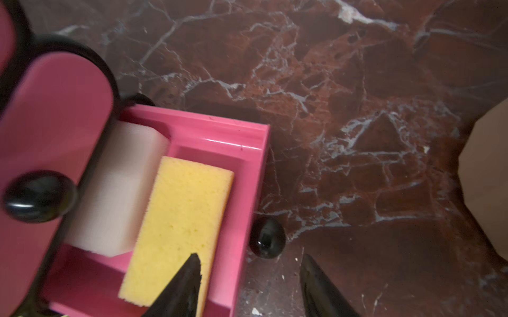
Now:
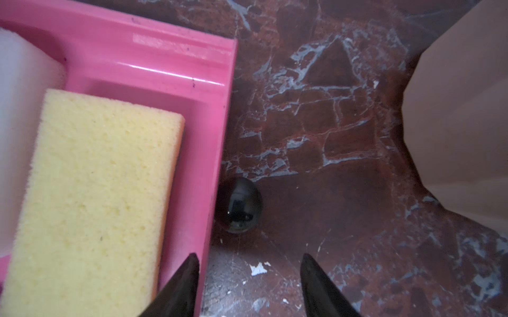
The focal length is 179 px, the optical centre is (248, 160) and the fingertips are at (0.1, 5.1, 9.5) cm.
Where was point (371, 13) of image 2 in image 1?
[415, 90]
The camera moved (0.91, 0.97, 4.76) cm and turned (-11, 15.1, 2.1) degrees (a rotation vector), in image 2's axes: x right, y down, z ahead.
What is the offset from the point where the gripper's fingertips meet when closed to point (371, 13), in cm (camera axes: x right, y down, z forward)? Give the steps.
Match in image 1: (415, 90)
Lens distortion: small
With the camera's turn undone = (415, 90) rotated by (11, -15.1, -2.1) degrees = (350, 59)
Disparity in y = 59 - 13 = 46 px
Pixels from centre = 59 - 160 = -101 px
Depth = (focal length · move down - pixels from centre · move ahead) / disparity = (179 · 0.97 - (-101) · 4.76) / 46 = (173.63 - (-480.76)) / 46 = 654.39 / 46 = 14.2 cm
Right of the camera ≈ 9.8 cm
Down from the camera ≈ -10.9 cm
Offset = (right, down, depth) - fingertips = (9.8, -10.9, 14.2) - (0.1, 5.1, 9.5) = (9.7, -16.0, 4.7) cm
Between the fingers? no
